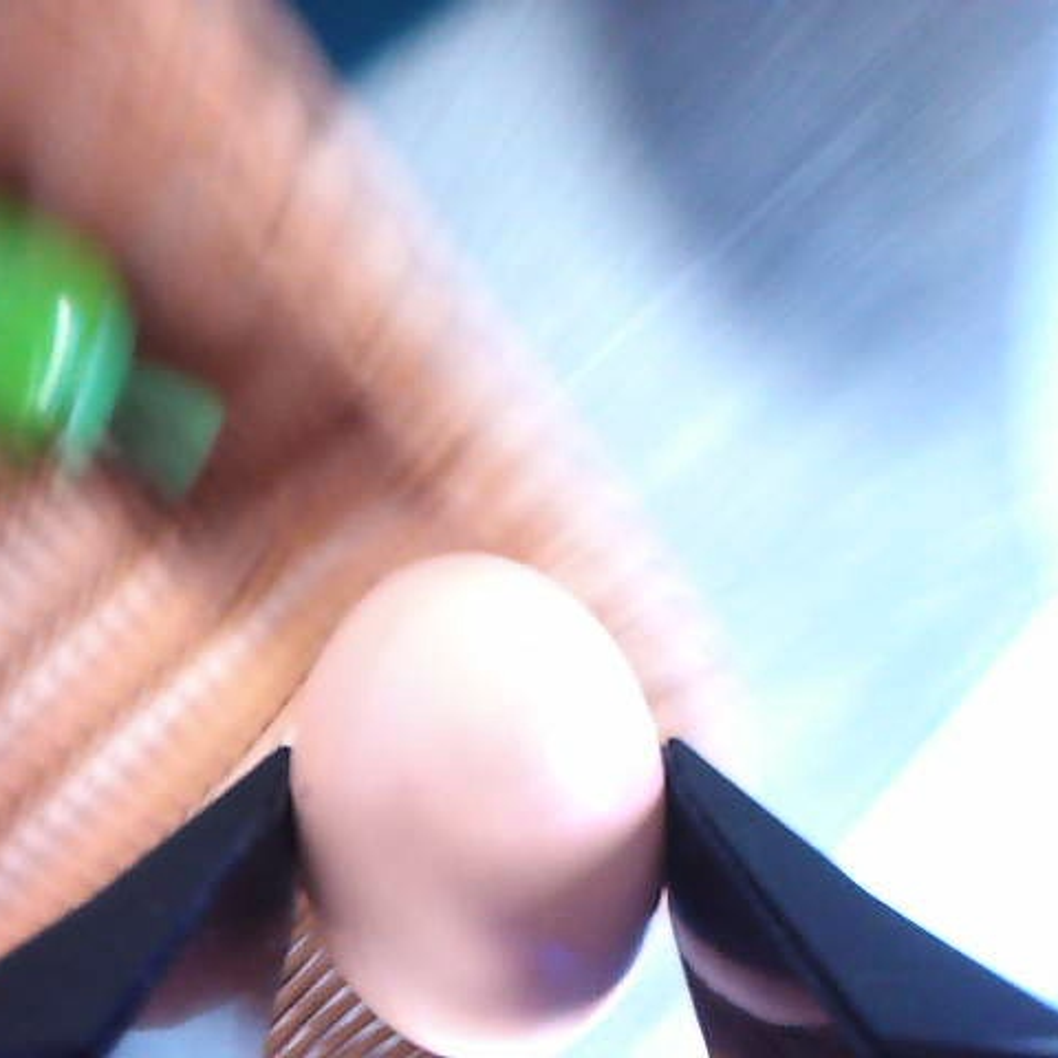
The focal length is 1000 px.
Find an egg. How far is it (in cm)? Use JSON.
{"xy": [481, 792], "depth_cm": 9.0}
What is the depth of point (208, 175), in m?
0.142
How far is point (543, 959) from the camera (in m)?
0.090
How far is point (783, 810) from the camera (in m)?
0.262
